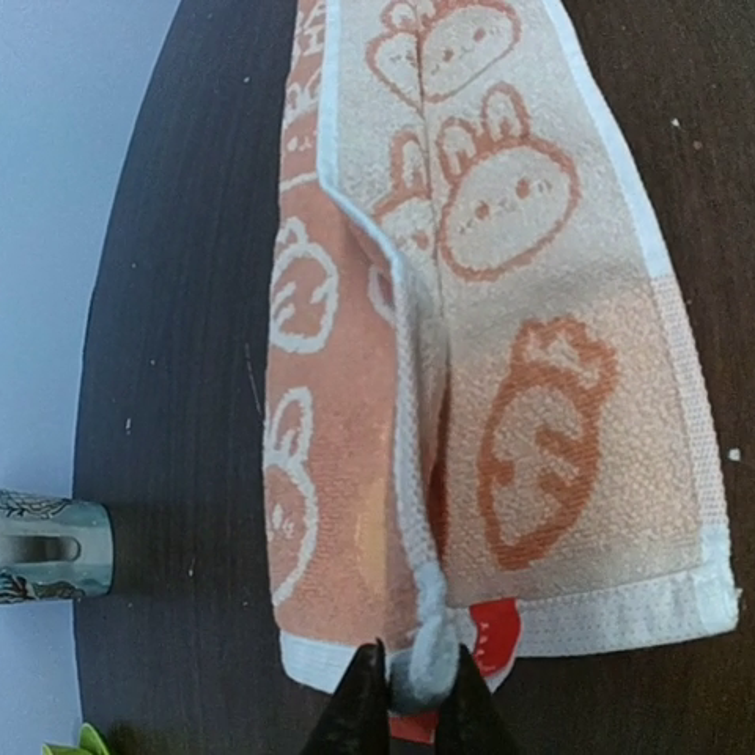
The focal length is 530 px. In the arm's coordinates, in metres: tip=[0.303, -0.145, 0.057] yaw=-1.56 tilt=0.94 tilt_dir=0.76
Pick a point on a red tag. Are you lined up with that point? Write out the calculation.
Red tag: at (496, 629)
Going straight down, the gripper lands at: (521, 628)
Error right in the image ≈ -0.006 m
Error up in the image ≈ -0.001 m
Image right, in the arm's axes = (cos(yaw), sin(yaw)) = (cos(-1.56), sin(-1.56)) = (0.011, -1.000)
Image up, in the arm's axes = (-sin(yaw), cos(yaw)) = (1.000, 0.011)
Move = error right × image right + error up × image up = -0.006 × (0.011, -1.000) + (-0.001) × (1.000, 0.011) = (-0.001, 0.006) m
Target = tip + move = (0.303, -0.145) + (-0.001, 0.006) = (0.302, -0.139) m
Distance to move = √((-0.001)² + 0.006²) = 0.006 m
Lined up (within 0.02 m)? 0.006 < 0.02, so yes
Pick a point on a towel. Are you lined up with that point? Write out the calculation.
Towel: at (518, 315)
Going straight down, the gripper lands at: (521, 628)
Error right in the image ≈ 0.001 m
Error up in the image ≈ 0.082 m
Image right, in the arm's axes = (cos(yaw), sin(yaw)) = (cos(-1.56), sin(-1.56)) = (0.011, -1.000)
Image up, in the arm's axes = (-sin(yaw), cos(yaw)) = (1.000, 0.011)
Move = error right × image right + error up × image up = 0.001 × (0.011, -1.000) + 0.082 × (1.000, 0.011) = (0.082, 0.000) m
Target = tip + move = (0.303, -0.145) + (0.082, 0.000) = (0.385, -0.145) m
Distance to move = √(0.082² + 0.000²) = 0.082 m
Lined up (within 0.02 m)? 0.082 ≥ 0.02, so no
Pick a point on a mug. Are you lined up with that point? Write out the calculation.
Mug: at (22, 543)
Going straight down, the gripper lands at: (521, 628)
Error right in the image ≈ -0.315 m
Error up in the image ≈ -0.010 m (measured in the arm's xy plane; from this camera angle, the point appears above the landing spot)
Image right, in the arm's axes = (cos(yaw), sin(yaw)) = (cos(-1.56), sin(-1.56)) = (0.011, -1.000)
Image up, in the arm's axes = (-sin(yaw), cos(yaw)) = (1.000, 0.011)
Move = error right × image right + error up × image up = -0.315 × (0.011, -1.000) + (-0.010) × (1.000, 0.011) = (-0.013, 0.315) m
Target = tip + move = (0.303, -0.145) + (-0.013, 0.315) = (0.290, 0.170) m
Distance to move = √((-0.013)² + 0.315²) = 0.315 m
Lined up (within 0.02 m)? 0.315 ≥ 0.02, so no
